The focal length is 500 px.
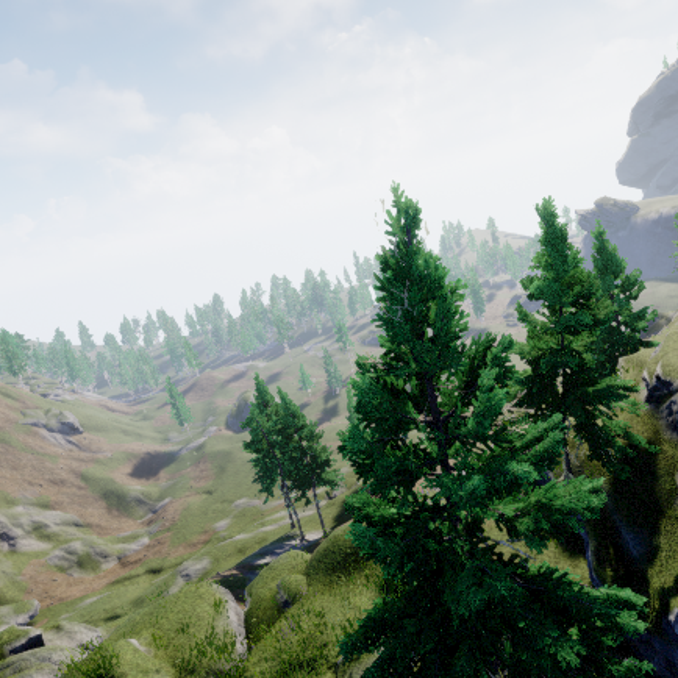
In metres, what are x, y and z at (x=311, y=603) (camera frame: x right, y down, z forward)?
(-0.87, 9.58, 18.73)

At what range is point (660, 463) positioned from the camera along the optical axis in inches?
587

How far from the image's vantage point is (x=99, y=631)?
28.9 meters

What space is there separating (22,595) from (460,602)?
6494cm

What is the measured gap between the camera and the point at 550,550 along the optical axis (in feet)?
58.9

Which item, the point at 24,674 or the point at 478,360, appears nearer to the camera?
the point at 478,360

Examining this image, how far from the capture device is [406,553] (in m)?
8.52

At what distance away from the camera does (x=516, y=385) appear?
16.0 metres

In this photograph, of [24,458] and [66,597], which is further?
[24,458]

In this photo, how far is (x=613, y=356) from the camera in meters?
31.3

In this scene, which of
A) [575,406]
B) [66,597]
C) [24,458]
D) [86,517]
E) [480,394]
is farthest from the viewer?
[24,458]

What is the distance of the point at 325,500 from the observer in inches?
2261

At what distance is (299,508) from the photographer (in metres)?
58.3

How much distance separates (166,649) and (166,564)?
45.9m

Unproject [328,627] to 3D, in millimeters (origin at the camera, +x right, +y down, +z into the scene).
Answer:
(-219, 9281, 16645)

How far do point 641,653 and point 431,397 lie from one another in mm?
10053

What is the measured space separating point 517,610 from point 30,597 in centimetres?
6433

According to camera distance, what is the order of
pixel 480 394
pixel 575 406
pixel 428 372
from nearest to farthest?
pixel 480 394, pixel 428 372, pixel 575 406

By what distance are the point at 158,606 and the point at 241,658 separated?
4.67 meters

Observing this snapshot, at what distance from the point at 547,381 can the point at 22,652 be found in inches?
1090

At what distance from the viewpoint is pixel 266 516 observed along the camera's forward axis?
61346 mm

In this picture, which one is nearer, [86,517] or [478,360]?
[478,360]

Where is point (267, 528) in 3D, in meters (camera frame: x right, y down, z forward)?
(-7.11, 19.77, 54.12)
